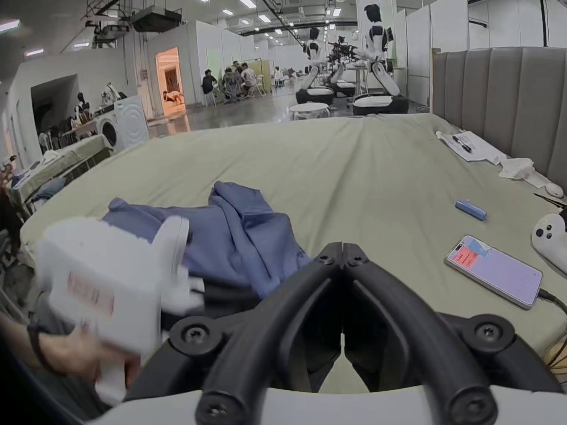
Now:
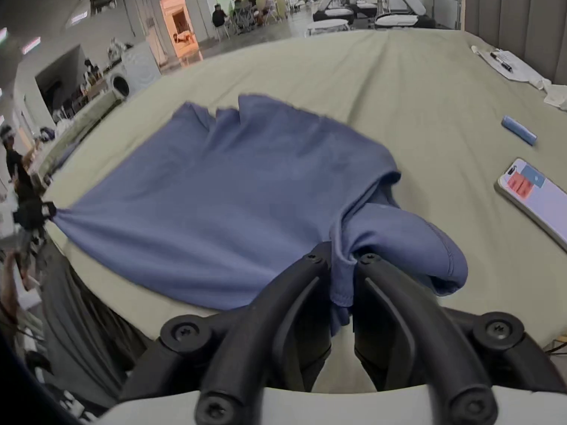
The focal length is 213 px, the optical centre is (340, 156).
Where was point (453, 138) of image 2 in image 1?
[411, 225]
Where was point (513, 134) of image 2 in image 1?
[465, 214]
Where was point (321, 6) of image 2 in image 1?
[304, 84]
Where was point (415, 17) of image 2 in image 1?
[389, 98]
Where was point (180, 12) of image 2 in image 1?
[173, 69]
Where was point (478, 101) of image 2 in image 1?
[436, 188]
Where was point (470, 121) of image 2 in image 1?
[427, 208]
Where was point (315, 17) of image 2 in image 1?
[298, 96]
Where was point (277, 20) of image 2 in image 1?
[262, 94]
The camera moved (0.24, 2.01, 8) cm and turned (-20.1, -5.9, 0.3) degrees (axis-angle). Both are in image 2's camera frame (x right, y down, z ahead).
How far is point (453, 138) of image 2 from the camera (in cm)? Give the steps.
In image 1: (411, 225)
Lens distortion: too large to triangulate
Depth ≈ 26.6 cm
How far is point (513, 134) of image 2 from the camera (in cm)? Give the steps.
In image 1: (465, 214)
Lens distortion: too large to triangulate
Depth ≈ 26.0 cm
